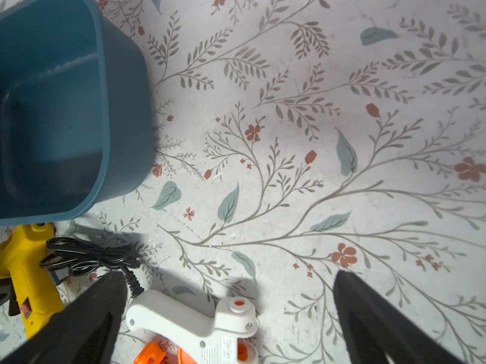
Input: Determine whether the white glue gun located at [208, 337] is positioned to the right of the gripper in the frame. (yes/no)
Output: no
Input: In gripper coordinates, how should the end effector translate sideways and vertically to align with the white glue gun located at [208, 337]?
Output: 1.6 centimetres left, then 10.1 centimetres down
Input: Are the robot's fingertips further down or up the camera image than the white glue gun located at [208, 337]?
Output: up
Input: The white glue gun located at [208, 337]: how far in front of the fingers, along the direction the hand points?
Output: 3.3 centimetres
